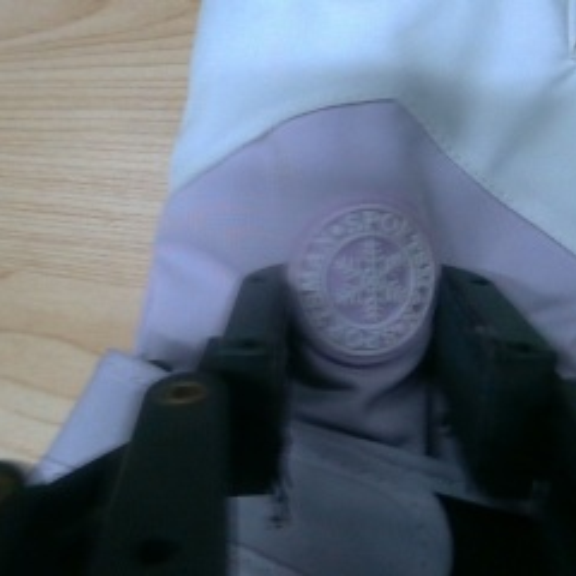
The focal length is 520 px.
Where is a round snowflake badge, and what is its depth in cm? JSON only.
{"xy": [363, 265], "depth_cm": 9.0}
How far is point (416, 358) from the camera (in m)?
0.09
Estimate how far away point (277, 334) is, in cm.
7.8
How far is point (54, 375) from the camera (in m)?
0.14
